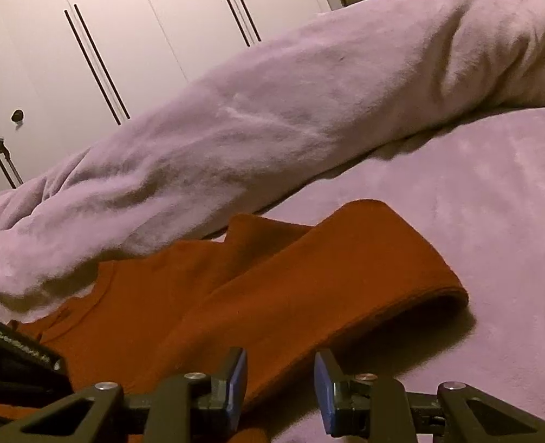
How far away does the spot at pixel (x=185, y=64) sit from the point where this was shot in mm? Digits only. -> 1986
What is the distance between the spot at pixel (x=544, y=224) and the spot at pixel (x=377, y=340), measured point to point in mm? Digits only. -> 144
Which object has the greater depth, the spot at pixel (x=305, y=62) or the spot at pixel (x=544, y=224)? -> spot at pixel (x=305, y=62)
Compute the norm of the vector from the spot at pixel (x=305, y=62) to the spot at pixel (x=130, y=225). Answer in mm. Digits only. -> 272
